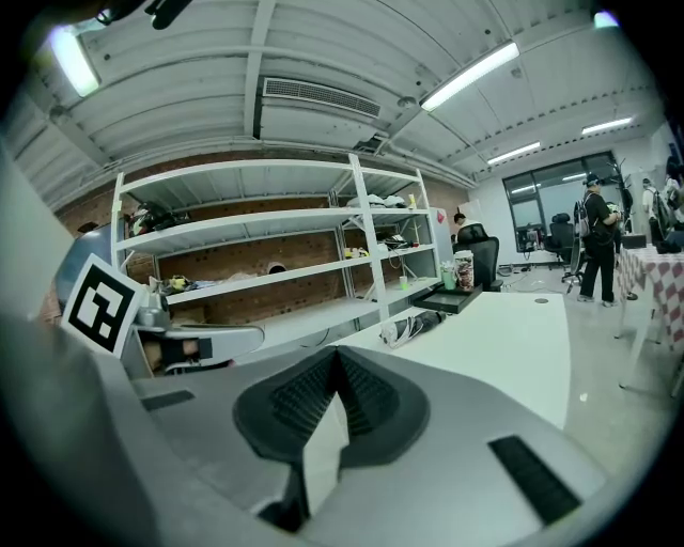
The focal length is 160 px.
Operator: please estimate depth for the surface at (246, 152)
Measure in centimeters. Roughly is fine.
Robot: approximately 149 cm
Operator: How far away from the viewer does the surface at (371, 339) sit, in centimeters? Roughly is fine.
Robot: approximately 51 cm
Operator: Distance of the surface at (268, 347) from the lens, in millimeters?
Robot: approximately 948 mm
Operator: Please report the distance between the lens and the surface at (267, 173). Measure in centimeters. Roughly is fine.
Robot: approximately 116 cm
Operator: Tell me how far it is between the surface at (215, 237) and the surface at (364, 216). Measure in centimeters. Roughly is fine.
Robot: approximately 132 cm
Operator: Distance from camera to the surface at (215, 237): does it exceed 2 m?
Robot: no
